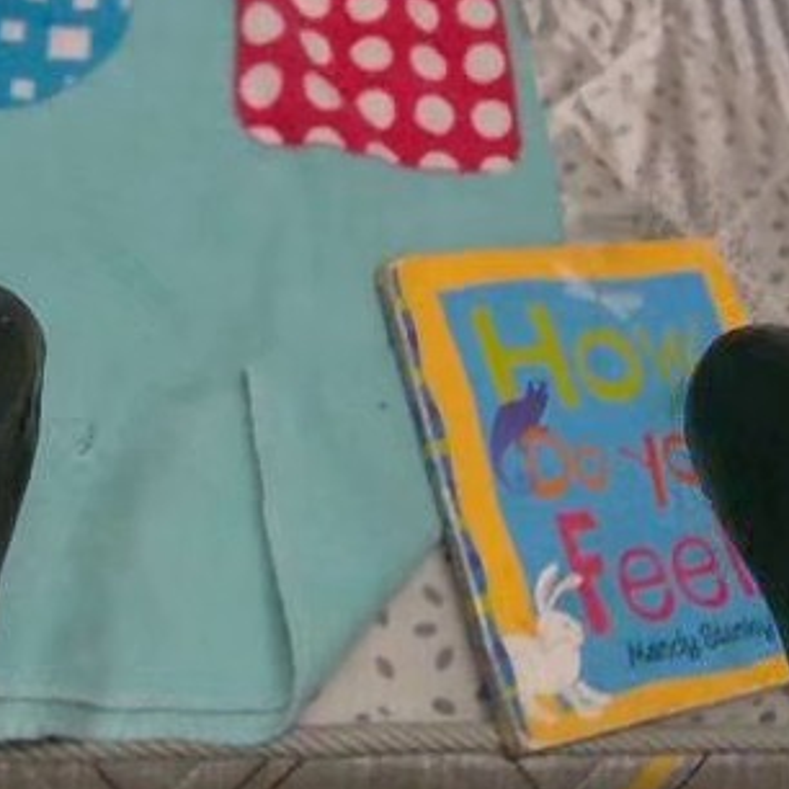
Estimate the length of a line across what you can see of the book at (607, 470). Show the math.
Real span ≈ 18.8 cm
Edge pixels: (549, 252), (673, 715)
Span in pixels = sqrt((673 - 549)^2 + (715 - 252)^2) = 479 px
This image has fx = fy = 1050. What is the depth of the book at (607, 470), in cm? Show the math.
Depth = focal length * real span / span in pixels = 1050 * 18.8 / 479 = 41.2 cm
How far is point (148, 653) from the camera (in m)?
0.337
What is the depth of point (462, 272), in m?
0.435
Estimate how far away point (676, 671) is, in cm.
38.2
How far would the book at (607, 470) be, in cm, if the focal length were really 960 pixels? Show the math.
Depth = focal length * real span / span in pixels = 960 * 18.8 / 479 = 37.7 cm
